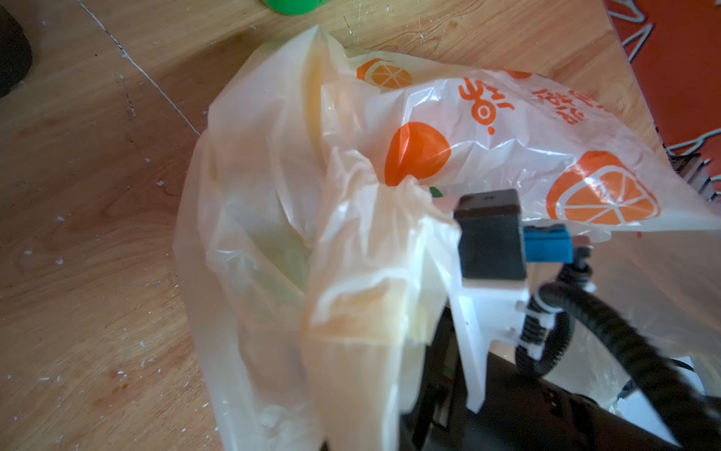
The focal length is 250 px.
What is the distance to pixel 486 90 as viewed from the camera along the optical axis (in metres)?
0.14

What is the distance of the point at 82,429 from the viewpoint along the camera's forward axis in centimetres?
17.9

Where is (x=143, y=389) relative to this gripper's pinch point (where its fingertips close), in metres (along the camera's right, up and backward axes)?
(-0.167, -0.070, -0.096)

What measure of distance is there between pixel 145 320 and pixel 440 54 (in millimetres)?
360

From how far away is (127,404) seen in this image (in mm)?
187

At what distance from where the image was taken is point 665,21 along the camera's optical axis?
392mm

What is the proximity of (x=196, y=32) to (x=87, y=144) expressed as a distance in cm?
11.5

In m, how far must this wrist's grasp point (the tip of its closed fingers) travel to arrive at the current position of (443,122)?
0.11

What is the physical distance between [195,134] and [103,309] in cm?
13.8

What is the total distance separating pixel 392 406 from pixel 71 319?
0.807 feet

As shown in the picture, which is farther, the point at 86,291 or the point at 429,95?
the point at 86,291

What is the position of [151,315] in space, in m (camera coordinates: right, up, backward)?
(-0.164, -0.070, -0.193)

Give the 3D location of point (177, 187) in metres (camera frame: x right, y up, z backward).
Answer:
(-0.151, 0.022, -0.200)

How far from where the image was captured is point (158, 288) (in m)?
0.20

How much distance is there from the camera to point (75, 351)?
0.18m

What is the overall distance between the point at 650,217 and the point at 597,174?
0.04 m

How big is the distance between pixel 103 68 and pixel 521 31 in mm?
430

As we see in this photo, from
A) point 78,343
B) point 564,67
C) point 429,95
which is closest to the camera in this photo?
point 429,95

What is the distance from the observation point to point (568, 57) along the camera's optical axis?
0.34m

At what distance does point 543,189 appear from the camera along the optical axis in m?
0.14

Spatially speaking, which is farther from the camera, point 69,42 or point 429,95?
point 69,42

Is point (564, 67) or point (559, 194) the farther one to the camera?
point (564, 67)

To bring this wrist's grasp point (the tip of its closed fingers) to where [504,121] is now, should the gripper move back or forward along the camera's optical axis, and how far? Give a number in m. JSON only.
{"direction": "forward", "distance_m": 0.041}

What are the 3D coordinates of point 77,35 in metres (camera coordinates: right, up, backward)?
(-0.212, 0.124, -0.185)

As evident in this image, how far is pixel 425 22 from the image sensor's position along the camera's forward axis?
276 millimetres

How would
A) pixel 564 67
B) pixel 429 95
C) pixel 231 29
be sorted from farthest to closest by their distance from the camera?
pixel 564 67, pixel 231 29, pixel 429 95

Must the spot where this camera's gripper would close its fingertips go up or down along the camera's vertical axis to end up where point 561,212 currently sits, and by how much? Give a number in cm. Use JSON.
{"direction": "up", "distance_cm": 5.3}
